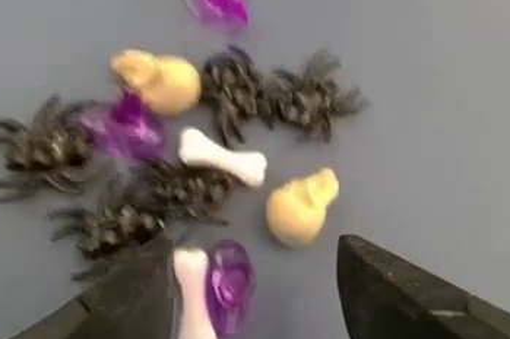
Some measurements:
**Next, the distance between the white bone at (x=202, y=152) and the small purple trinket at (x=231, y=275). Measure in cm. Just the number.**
3.3

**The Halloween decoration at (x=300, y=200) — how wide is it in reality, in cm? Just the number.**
2.1

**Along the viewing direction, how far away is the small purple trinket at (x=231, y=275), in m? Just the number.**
0.122

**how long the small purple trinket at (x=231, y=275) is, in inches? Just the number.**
1.0

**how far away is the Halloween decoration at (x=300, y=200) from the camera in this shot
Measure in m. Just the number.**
0.124

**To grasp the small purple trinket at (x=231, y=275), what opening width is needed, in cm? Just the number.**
1.2

